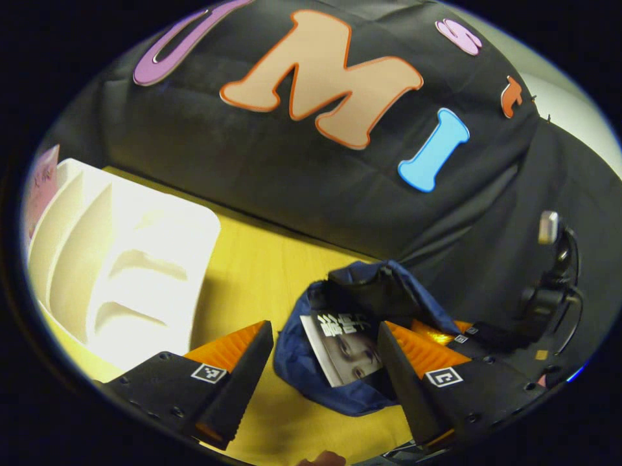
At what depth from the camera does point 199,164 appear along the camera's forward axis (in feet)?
1.399

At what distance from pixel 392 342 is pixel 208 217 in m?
0.268

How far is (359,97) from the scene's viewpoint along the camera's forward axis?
0.336 metres

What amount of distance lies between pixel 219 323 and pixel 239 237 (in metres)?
0.279

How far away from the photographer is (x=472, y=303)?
491 mm

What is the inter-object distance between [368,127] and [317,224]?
1.115ft

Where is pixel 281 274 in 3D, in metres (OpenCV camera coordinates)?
(-0.075, 0.116, 0.507)

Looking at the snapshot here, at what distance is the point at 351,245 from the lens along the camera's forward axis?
69.4 cm

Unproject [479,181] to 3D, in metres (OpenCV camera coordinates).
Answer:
(0.576, -0.210, 0.524)

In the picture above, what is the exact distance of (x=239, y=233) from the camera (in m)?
0.550

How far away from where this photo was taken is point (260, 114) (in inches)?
13.73

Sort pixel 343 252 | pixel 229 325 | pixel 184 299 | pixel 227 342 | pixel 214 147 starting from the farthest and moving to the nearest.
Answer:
pixel 343 252
pixel 214 147
pixel 229 325
pixel 184 299
pixel 227 342

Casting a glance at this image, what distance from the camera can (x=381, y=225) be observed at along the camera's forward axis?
2.090 ft

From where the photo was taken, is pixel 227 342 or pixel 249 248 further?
pixel 249 248

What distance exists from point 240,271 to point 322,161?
0.342 meters

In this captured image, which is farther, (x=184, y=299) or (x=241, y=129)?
(x=241, y=129)

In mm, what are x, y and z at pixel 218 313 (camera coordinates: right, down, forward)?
(-176, 167, 332)

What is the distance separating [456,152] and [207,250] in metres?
0.663

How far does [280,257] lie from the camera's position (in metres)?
0.558

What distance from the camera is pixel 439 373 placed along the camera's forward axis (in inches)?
2.24

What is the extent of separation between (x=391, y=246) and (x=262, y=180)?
0.511 m

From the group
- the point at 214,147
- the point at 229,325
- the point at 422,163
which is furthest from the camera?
the point at 422,163
